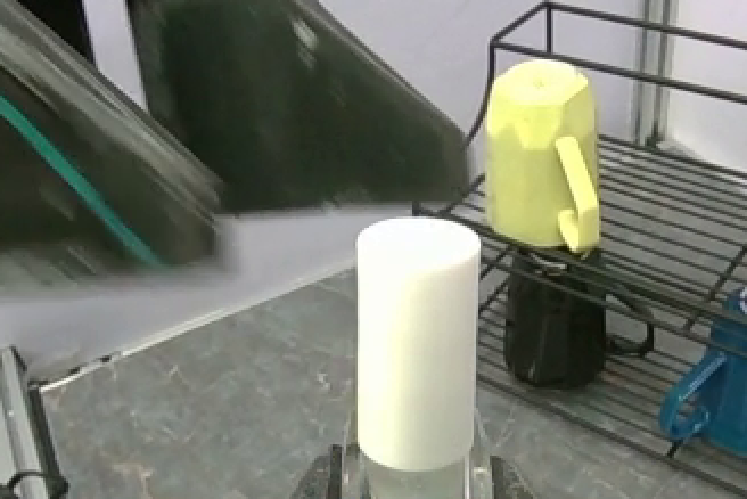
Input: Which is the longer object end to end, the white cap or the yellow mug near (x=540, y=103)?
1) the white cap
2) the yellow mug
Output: 2
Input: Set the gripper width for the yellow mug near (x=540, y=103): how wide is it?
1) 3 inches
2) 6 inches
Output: 1
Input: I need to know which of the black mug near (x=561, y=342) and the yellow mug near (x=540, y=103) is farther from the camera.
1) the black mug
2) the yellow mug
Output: 1
